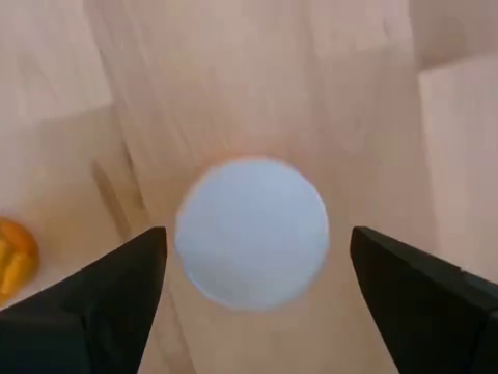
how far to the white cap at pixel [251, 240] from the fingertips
Roughly 13 mm.
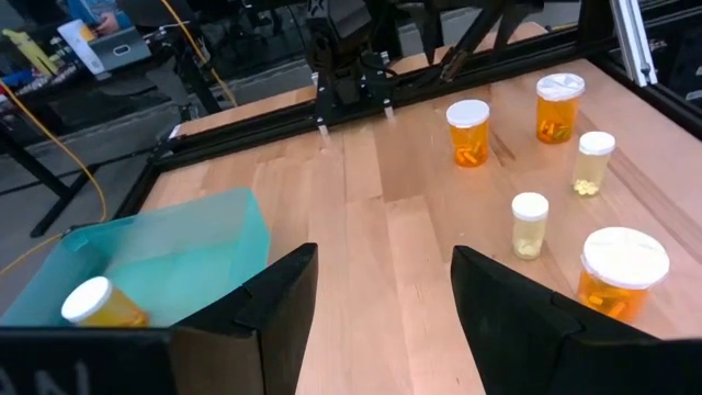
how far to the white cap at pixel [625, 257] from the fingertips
Roughly 203 mm.
